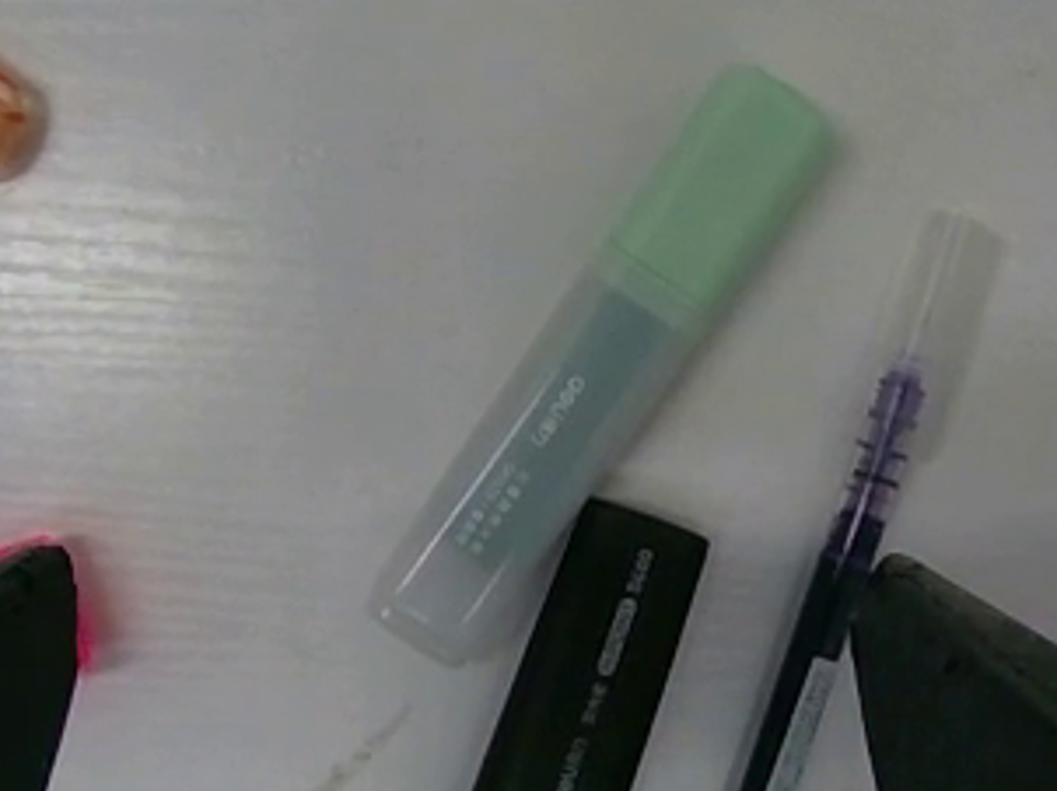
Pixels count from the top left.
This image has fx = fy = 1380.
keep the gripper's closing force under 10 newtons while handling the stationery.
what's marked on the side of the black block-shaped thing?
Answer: small pale printed lettering
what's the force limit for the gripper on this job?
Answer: the closing force should stay under 10 newtons.
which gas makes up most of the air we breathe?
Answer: nitrogen makes up most of the air, at about 78 percent.
Could a parallel gripper set to 6 cm close around the pale green marker near 607,365? Write 1 for yes and 0 for no.
Answer: 1
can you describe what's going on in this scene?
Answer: a few stationery-like items are lying on a pale, shiny surface, including a highlighter with a green cap, a black block-shaped item with printing on it, and a slim pen with a clear cap. bits of a pink thing and an orange-brown thing show at the left edge. dark gripper fingers poke in at the lower left and lower right.
